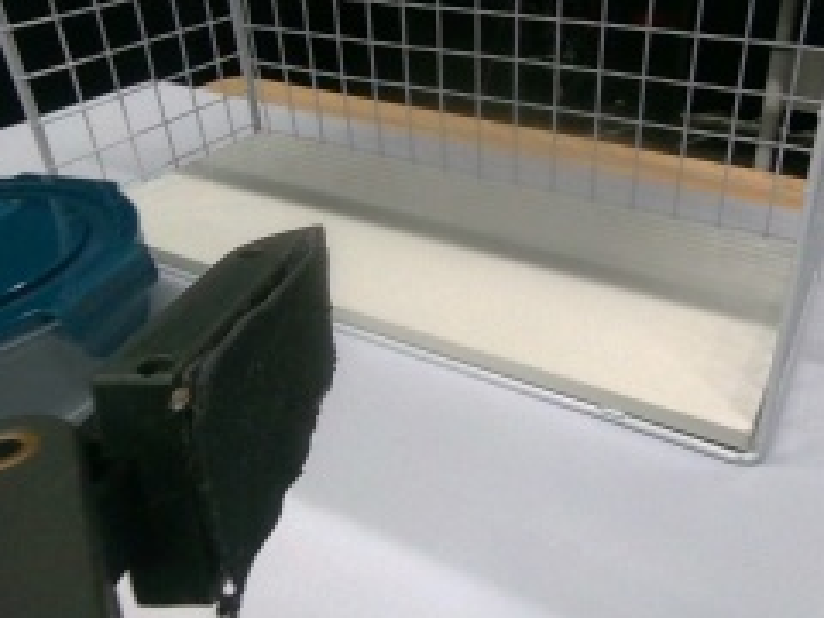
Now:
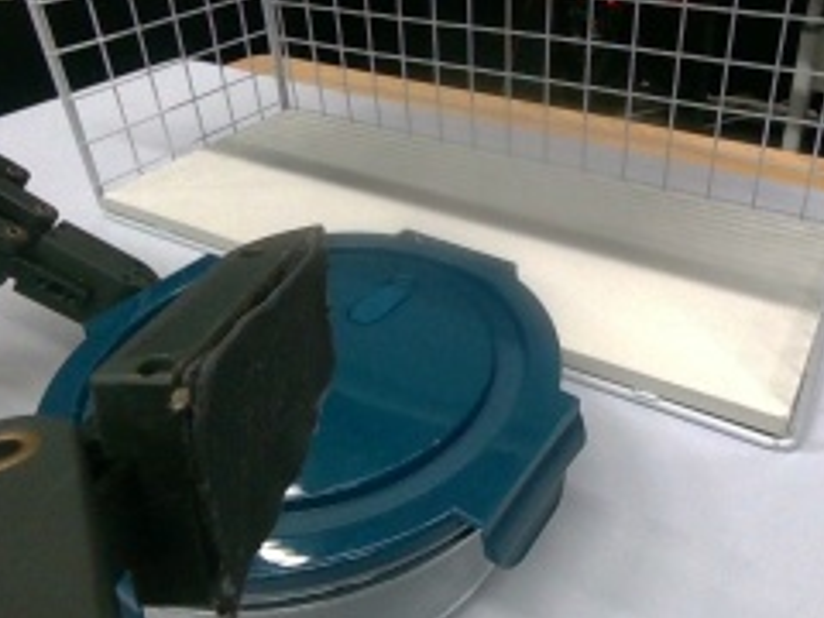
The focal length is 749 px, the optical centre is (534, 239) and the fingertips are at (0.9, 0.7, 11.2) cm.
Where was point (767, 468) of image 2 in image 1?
[731, 482]
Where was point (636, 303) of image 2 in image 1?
[602, 321]
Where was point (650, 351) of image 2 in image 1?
[616, 368]
